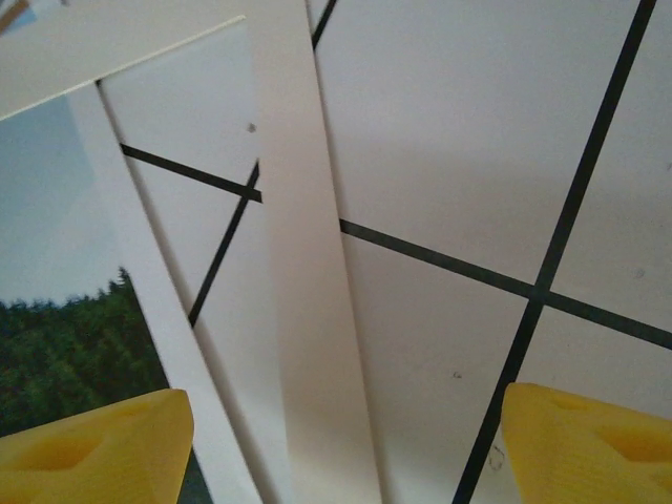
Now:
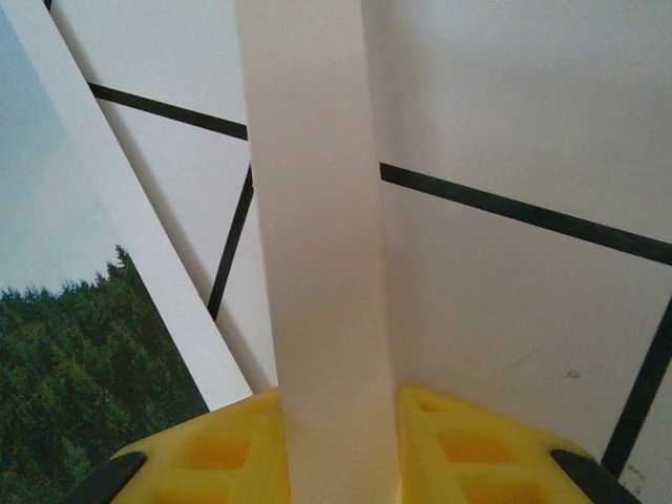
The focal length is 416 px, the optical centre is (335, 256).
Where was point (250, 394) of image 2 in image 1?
[213, 389]
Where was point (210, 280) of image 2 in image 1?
[192, 298]
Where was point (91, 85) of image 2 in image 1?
[121, 144]
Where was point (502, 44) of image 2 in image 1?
[417, 142]
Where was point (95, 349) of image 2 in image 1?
[85, 352]
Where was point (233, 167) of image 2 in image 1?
[221, 213]
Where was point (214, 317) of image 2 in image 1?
[192, 326]
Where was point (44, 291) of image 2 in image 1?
[49, 302]
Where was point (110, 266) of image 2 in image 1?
[111, 283]
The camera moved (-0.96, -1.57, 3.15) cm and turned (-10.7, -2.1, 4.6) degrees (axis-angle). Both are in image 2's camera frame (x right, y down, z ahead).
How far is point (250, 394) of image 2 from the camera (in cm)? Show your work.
Same point in image 1: (213, 389)
Lens distortion: small
With the camera's turn undone = (213, 389) rotated by (10.7, 2.1, -4.6) degrees = (242, 315)
Disparity in y = 315 − 394 = -79 px
Pixels from centre = 315 − 256 = 59 px
Depth = (focal length × move down − pixels from centre × move ahead) / disparity = (416 × (-1.57) − 59 × 3.15) / (-79) = (-653.12 − 185.85) / (-79) = -838.97 / (-79) = 10.6 cm
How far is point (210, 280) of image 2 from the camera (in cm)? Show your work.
Same point in image 1: (192, 298)
Lens distortion: small
With the camera's turn undone = (192, 298) rotated by (10.7, 2.1, -4.6) degrees = (210, 231)
Disparity in y = 231 − 280 = -49 px
Pixels from centre = 231 − 256 = -25 px
Depth = (focal length × move down − pixels from centre × move ahead) / disparity = (416 × (-1.57) − (-25) × 3.15) / (-49) = (-653.12 − (-78.75)) / (-49) = -574.37 / (-49) = 11.7 cm
